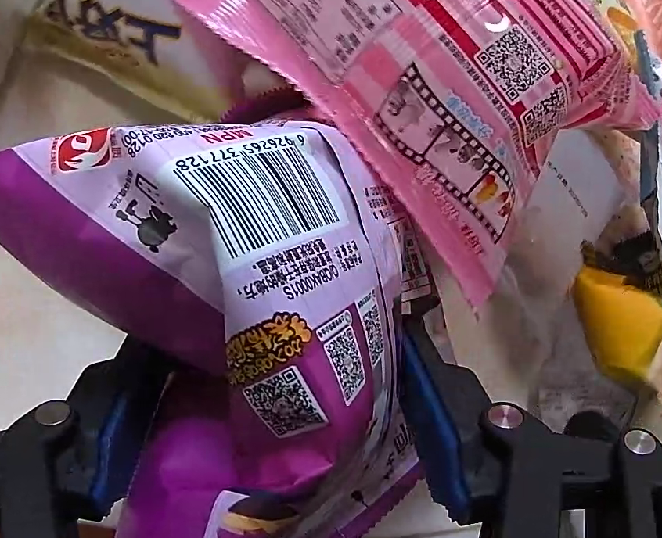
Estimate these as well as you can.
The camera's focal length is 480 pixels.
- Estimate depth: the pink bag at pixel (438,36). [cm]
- 12.9 cm
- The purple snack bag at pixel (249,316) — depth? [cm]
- 7.8 cm
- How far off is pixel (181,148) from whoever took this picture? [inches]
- 3.1 in
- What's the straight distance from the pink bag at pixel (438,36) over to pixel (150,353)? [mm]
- 116 mm
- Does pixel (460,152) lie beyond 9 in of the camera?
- no
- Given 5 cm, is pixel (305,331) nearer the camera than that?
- no
